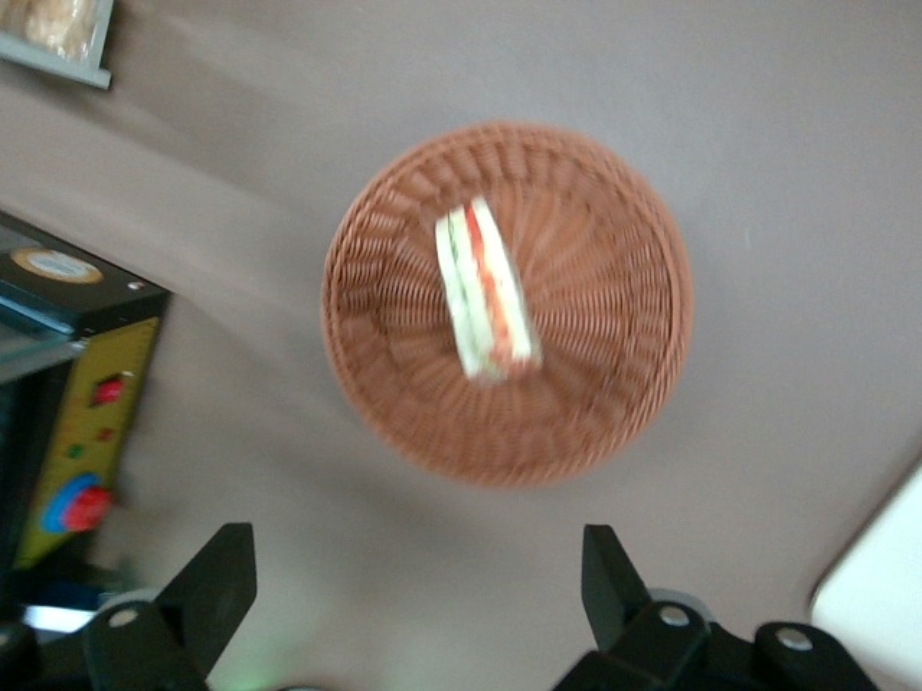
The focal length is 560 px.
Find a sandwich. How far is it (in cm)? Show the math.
Location: (486, 288)
Endpoints: (447, 303), (517, 279)
Span in the image = √((517 − 447)² + (303 − 279)²) = 74 px
Physical span ≈ 5.3 cm
Depth = focal length × physical span / span in the image = 560 × 5.3 / 74 = 40.1 cm
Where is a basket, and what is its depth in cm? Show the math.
Location: (611, 375)
Endpoints: (367, 420), (648, 186)
Span in the image = √((648 − 367)² + (420 − 186)²) = 366 px
Physical span ≈ 29.0 cm
Depth = focal length × physical span / span in the image = 560 × 29.0 / 366 = 44.4 cm
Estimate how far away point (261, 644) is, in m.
0.614
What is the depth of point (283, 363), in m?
0.530
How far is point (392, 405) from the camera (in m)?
0.490
